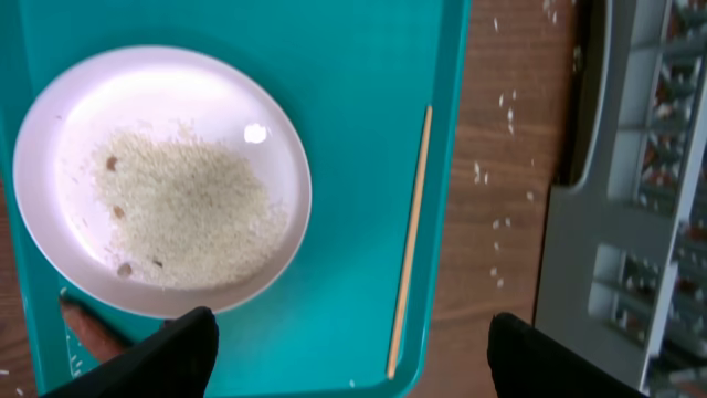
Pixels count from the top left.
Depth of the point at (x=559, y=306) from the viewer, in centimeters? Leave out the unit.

31.5

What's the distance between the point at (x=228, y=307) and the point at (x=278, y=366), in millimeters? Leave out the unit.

82

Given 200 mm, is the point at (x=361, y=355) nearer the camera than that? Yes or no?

no

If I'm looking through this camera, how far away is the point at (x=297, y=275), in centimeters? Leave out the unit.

29.4

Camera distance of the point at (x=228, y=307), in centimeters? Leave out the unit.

26.8

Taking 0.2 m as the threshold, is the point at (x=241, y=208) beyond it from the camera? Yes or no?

yes

